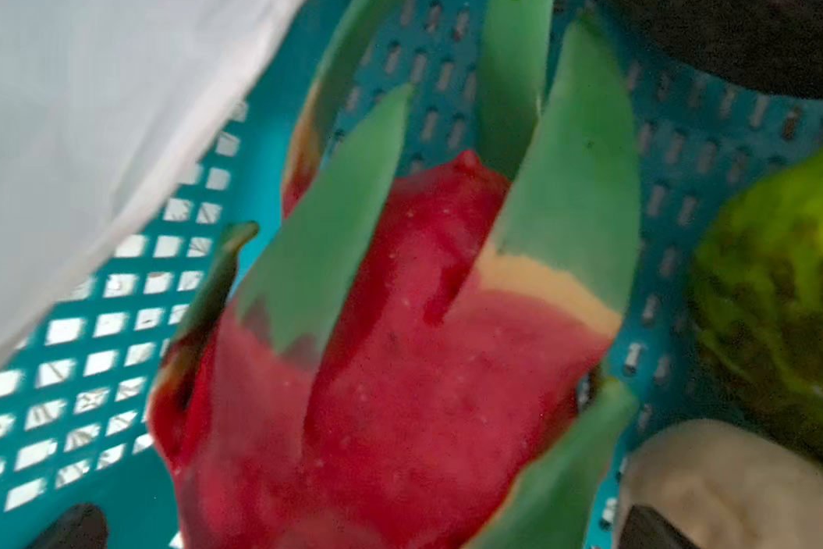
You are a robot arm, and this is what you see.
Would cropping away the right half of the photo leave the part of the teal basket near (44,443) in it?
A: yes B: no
A
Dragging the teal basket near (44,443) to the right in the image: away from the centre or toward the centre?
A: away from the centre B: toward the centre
B
